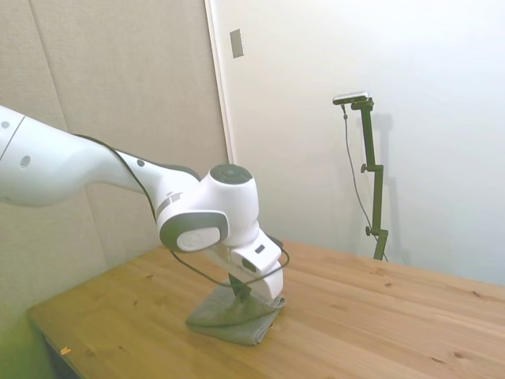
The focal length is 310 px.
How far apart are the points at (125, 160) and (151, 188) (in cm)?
7.3
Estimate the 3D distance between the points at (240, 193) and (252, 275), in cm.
19.3
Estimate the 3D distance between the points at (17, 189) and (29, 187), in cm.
1.2
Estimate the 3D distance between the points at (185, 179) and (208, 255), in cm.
20.8
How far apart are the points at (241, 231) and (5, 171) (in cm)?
33.9
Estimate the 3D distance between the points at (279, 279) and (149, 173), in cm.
31.2
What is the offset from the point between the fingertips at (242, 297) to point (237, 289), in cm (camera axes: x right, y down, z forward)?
-1.0, -2.5, -2.1
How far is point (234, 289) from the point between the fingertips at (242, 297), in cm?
3.5
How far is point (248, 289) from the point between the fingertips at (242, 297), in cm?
4.4
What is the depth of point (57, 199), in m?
0.392
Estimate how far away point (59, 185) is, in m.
0.380
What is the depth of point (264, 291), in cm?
60.4
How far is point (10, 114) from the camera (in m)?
0.363
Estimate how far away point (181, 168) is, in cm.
59.1
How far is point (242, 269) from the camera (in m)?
0.619
